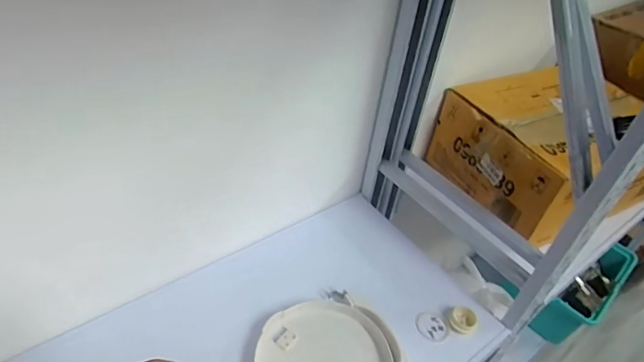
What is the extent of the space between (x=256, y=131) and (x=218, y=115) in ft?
0.23

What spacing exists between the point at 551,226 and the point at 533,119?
0.898 feet

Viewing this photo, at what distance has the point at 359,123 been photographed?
856 millimetres

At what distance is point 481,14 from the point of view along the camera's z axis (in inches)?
34.30

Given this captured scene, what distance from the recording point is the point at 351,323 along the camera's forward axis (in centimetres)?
75.6

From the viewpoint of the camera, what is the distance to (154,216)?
2.470 feet

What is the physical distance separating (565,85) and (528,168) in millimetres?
271

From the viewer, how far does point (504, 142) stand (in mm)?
891

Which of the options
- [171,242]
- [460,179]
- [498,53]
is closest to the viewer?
[171,242]

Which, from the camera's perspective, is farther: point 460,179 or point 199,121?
point 460,179

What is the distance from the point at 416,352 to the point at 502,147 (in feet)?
1.42

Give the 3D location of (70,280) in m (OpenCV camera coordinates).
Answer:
(-0.387, 0.154, 0.698)

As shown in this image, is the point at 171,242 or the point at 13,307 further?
the point at 171,242

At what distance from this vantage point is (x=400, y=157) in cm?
97.9

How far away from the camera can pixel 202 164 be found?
2.507ft

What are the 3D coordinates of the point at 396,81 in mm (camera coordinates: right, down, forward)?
(136, -181, 817)

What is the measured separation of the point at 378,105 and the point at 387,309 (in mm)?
376

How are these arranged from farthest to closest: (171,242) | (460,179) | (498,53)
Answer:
(460,179) → (498,53) → (171,242)

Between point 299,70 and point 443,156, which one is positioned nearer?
point 299,70

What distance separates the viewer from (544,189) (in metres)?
0.84

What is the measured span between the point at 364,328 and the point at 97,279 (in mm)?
439

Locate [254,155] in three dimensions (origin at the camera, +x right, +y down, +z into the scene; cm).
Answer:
(-11.8, -4.5, 78.4)

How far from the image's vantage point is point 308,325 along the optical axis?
29.09 inches
